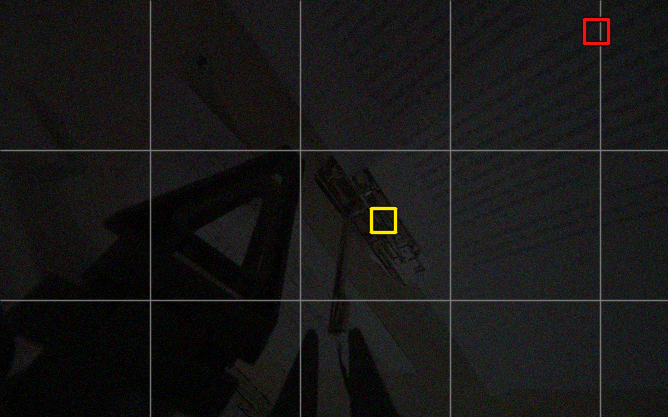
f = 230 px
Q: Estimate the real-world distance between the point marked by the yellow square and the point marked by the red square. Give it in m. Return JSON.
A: {"answer_m": 0.110}
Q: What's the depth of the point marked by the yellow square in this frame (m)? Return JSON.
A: {"answer_m": 0.149}
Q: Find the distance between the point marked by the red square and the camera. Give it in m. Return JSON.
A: {"answer_m": 0.078}
